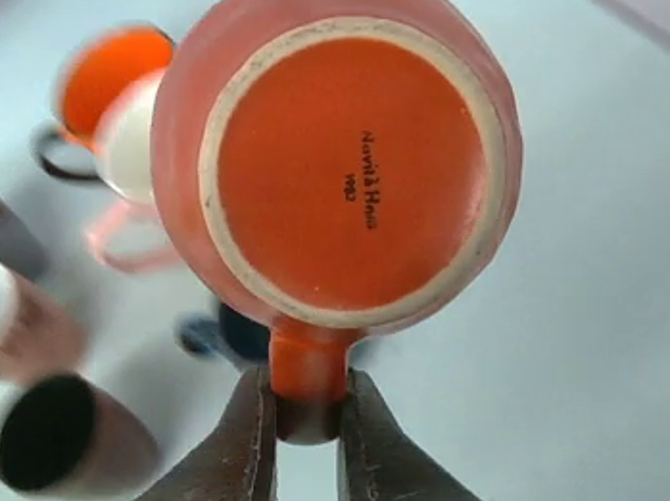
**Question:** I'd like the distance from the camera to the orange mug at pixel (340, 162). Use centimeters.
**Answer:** Somewhere near 9.2 centimeters.

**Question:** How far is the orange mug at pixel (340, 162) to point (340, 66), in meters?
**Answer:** About 0.011 meters apart.

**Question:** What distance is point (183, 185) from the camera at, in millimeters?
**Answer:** 96 millimeters, roughly.

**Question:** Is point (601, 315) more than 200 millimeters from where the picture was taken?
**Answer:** yes

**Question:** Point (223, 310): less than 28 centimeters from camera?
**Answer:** no

